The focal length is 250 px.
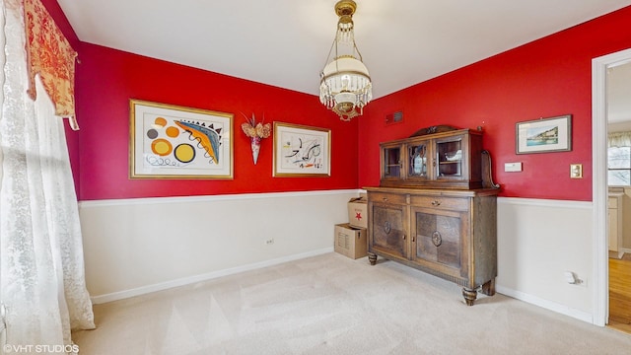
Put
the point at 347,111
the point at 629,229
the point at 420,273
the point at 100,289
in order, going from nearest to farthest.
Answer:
1. the point at 347,111
2. the point at 100,289
3. the point at 420,273
4. the point at 629,229

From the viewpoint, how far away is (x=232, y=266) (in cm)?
307

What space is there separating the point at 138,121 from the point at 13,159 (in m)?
1.48

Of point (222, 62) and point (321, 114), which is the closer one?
point (222, 62)

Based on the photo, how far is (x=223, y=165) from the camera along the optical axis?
3.03 meters

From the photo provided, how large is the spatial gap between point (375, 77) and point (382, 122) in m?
0.89

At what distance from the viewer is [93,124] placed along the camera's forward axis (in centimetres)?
237

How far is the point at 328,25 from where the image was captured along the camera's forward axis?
2.07 meters

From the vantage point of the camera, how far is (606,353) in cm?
166

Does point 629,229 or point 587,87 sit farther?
point 629,229

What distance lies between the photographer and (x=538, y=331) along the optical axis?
6.23ft

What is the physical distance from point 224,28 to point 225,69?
846 millimetres

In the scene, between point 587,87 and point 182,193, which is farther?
point 182,193

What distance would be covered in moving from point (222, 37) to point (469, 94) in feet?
8.85

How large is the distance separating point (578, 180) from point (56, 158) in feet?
13.3

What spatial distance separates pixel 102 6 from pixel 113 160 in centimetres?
132

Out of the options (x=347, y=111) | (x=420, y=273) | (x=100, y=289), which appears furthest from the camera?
(x=420, y=273)

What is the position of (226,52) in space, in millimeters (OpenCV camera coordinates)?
(-919, -1285, 2545)

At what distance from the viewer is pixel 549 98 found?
7.39ft

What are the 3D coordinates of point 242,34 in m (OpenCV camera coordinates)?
(-0.66, -1.29, 2.22)

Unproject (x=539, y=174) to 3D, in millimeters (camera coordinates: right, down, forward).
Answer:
(2105, -32, 2318)

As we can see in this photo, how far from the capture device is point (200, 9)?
1.90 m

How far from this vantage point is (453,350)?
67.1 inches
